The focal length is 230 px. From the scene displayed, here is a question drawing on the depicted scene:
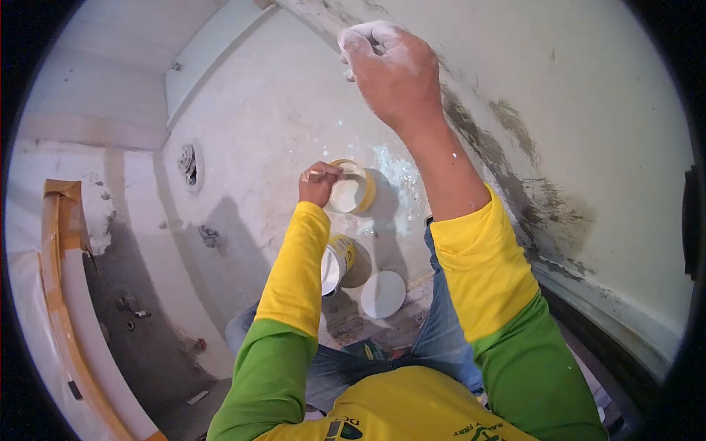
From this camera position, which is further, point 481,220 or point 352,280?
point 352,280

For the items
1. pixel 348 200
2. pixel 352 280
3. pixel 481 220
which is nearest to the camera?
pixel 481 220

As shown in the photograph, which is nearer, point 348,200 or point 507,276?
point 507,276

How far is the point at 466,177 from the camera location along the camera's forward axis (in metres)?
0.17

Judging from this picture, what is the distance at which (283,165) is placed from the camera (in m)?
0.89

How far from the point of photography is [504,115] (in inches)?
7.51

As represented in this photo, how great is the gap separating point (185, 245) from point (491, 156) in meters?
1.45

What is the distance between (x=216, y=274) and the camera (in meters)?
1.04

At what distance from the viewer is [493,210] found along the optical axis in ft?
0.56

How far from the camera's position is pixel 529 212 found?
0.27 m

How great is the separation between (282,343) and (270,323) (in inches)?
1.46

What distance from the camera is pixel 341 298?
0.85 m

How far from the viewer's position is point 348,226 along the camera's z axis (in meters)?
0.83

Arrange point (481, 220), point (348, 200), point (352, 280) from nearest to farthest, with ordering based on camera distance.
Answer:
point (481, 220) → point (348, 200) → point (352, 280)

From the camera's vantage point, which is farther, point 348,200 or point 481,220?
point 348,200

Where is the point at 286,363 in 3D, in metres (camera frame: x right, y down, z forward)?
(-0.091, 0.188, 0.251)

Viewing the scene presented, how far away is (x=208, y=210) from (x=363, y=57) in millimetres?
1188

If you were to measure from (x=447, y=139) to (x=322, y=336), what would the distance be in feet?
2.67

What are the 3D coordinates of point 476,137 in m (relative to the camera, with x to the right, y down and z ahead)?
(0.194, -0.135, 0.307)

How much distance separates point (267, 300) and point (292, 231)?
0.444ft

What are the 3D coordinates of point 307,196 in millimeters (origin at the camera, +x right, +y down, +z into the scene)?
(-90, -51, 434)

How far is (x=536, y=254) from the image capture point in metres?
0.30

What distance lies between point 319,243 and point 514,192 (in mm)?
356
